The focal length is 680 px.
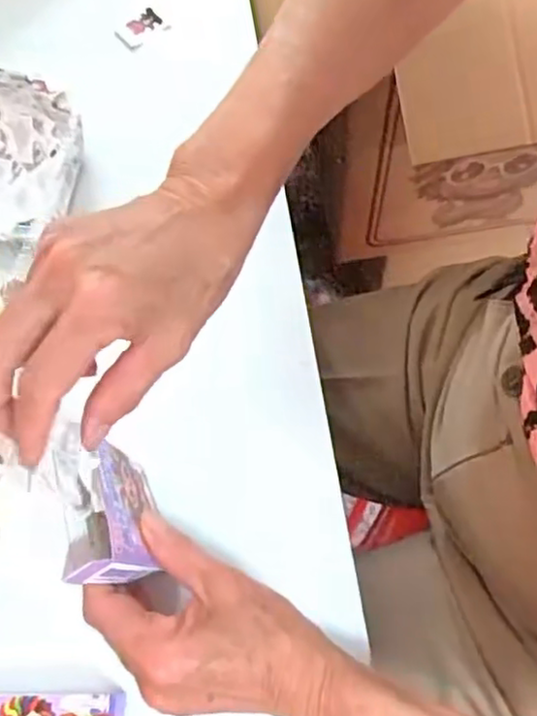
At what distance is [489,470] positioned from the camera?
39.1cm

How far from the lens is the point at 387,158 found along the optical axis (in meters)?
0.78

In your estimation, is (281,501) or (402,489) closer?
(281,501)

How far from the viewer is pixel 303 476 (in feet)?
1.58

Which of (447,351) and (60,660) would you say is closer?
(60,660)

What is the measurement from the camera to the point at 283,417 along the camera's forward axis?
0.50 meters

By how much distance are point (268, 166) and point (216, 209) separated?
0.03 meters

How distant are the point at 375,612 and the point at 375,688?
17.2 centimetres

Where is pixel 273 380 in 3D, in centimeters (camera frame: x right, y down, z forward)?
(0.4, 1.7, 50.2)

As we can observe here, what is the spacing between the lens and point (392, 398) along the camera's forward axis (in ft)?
1.78

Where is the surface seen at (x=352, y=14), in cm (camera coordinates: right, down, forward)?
(3.9, -16.0, 31.6)

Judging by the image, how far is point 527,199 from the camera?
0.84 meters

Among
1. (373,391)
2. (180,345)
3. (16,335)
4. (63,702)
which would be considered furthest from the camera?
(373,391)

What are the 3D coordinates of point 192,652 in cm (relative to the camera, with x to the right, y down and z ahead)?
(-3.5, 13.7, 31.7)

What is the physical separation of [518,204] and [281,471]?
0.54 m

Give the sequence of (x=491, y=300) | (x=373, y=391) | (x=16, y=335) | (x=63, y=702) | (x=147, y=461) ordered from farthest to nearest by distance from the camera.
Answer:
(x=373, y=391), (x=147, y=461), (x=491, y=300), (x=63, y=702), (x=16, y=335)

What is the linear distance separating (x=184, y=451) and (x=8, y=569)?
0.14 meters

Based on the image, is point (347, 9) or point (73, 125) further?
point (73, 125)

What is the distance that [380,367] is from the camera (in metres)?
0.55

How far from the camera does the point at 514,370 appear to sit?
0.38 metres

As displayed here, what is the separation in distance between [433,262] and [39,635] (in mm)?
769

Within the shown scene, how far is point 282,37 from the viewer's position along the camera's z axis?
0.31 m

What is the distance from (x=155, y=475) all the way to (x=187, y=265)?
23.5 cm
